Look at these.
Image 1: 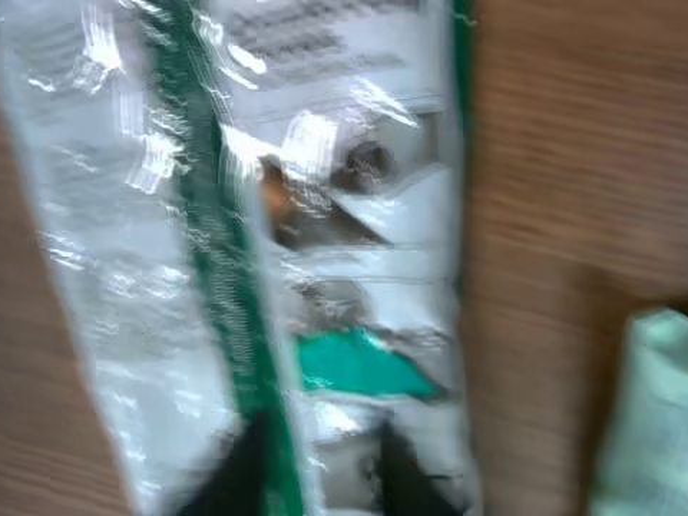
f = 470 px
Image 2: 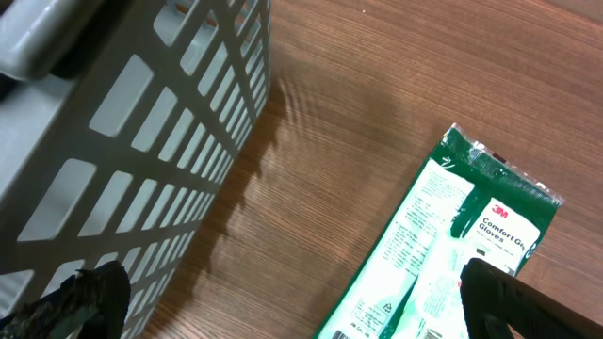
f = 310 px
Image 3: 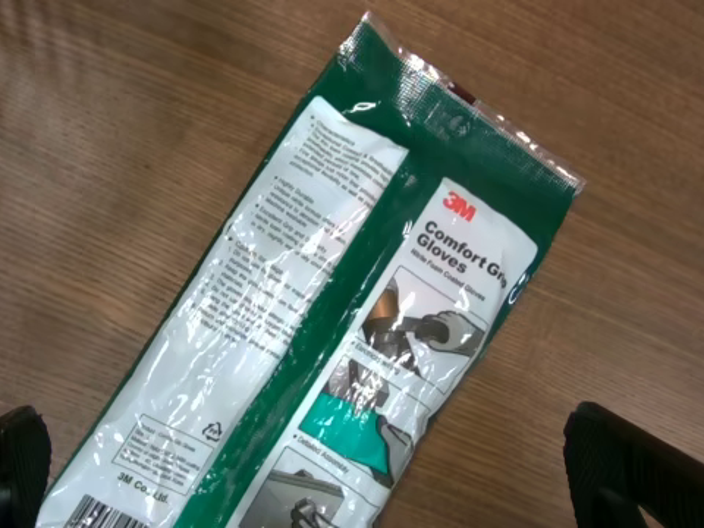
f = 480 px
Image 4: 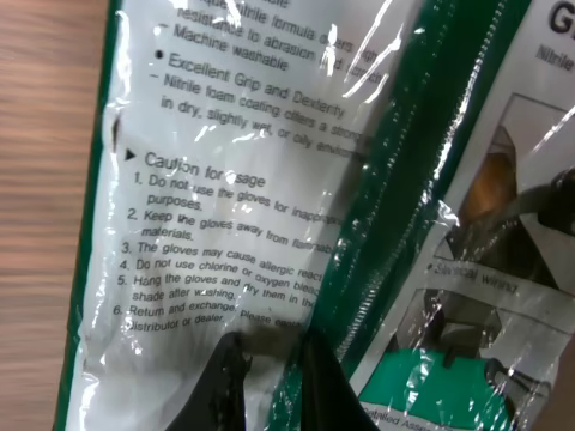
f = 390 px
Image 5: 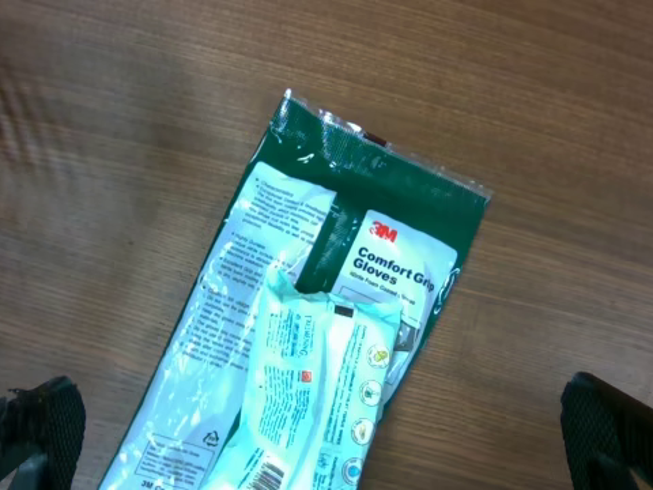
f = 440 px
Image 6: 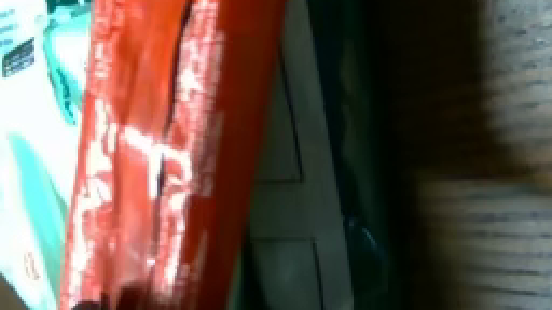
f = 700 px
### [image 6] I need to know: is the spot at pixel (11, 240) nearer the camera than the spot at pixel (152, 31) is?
no

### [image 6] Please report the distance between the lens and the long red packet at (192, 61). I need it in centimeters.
The long red packet at (192, 61) has a depth from the camera of 7.8 centimeters.

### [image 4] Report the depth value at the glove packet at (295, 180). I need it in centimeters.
Along the camera's viewing axis, the glove packet at (295, 180) is 9.1 centimeters out.

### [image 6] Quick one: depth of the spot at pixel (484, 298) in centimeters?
The spot at pixel (484, 298) is at a depth of 10.8 centimeters.

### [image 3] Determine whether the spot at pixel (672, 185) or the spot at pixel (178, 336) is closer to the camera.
Checking the spot at pixel (672, 185) against the spot at pixel (178, 336), the one with less depth is the spot at pixel (178, 336).

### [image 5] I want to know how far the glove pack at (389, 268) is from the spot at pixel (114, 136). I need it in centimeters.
A straight line from the glove pack at (389, 268) to the spot at pixel (114, 136) would be 18.2 centimeters long.

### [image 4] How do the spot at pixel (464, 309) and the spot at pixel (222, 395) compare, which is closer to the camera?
Measured from the camera, the closer of the spot at pixel (464, 309) and the spot at pixel (222, 395) is the spot at pixel (222, 395).

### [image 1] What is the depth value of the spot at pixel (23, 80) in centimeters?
The z-distance from the camera to the spot at pixel (23, 80) is 14.1 centimeters.

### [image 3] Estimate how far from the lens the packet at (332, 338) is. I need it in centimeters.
The distance between the camera and the packet at (332, 338) comes out to 21.4 centimeters.

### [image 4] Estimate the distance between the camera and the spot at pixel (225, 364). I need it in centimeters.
The spot at pixel (225, 364) has a depth from the camera of 7.9 centimeters.

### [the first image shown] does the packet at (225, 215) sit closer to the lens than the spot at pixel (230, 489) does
no

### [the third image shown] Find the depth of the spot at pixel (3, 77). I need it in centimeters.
The distance between the camera and the spot at pixel (3, 77) comes out to 20.0 centimeters.

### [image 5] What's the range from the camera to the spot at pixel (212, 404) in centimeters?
The spot at pixel (212, 404) lies at roughly 24.0 centimeters from the camera.

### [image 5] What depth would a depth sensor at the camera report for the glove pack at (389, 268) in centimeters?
Judging by eye, the glove pack at (389, 268) is 25.5 centimeters from the camera.

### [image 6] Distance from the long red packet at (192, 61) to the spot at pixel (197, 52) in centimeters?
distance from the spot at pixel (197, 52) to the long red packet at (192, 61) is roughly 0.1 centimeters

